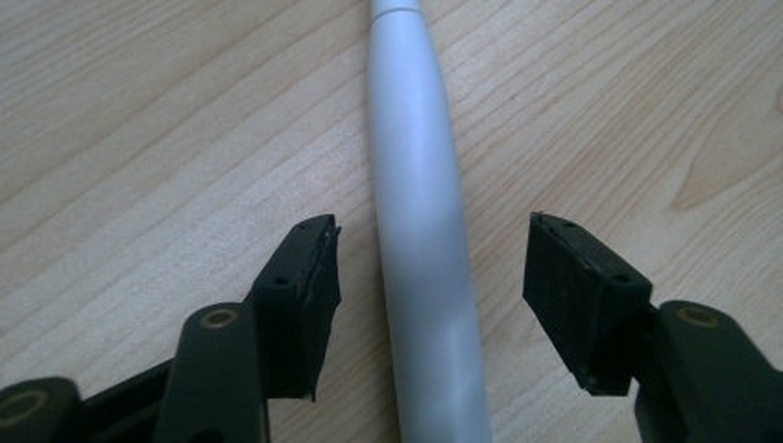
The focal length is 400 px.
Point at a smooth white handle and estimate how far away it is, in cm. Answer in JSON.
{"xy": [427, 281], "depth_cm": 11.2}
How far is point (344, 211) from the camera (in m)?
0.13
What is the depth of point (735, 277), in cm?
14.1
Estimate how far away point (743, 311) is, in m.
0.14
